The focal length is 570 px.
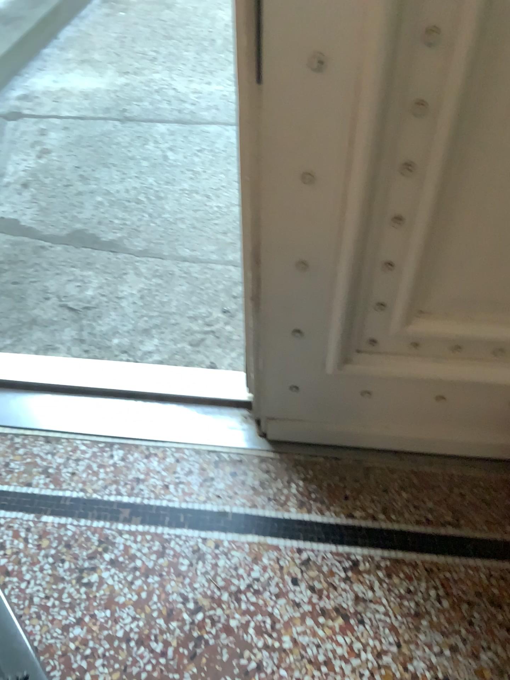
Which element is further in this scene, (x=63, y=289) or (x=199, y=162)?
(x=199, y=162)

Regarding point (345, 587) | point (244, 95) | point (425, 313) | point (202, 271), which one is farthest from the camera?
point (202, 271)

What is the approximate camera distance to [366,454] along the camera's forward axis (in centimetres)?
150

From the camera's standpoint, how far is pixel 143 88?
3.24 meters

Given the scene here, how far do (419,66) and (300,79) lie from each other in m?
0.18

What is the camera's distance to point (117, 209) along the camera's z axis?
237 centimetres

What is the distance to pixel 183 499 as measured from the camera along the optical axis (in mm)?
1429

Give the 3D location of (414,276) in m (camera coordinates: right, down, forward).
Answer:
(0.31, -0.11, 1.11)

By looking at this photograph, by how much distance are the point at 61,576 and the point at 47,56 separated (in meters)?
3.35

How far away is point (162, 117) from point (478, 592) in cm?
261

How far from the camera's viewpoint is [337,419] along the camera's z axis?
4.72 ft

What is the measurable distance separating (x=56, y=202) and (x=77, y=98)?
3.42 feet

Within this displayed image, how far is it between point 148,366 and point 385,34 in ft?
3.86

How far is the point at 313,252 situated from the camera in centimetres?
110

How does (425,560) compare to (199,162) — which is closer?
(425,560)

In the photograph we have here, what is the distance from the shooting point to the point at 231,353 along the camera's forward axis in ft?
5.81

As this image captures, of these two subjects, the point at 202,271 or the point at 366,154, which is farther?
the point at 202,271

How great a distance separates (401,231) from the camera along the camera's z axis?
105 cm

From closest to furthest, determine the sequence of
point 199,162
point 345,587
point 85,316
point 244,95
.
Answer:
point 244,95 → point 345,587 → point 85,316 → point 199,162

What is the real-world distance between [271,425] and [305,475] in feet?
0.52

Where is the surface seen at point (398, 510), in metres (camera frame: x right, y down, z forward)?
(0.35, 0.43, 1.39)

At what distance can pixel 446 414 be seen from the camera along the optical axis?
137cm

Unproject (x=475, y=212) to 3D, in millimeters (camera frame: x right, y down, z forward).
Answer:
(395, -215, 1014)
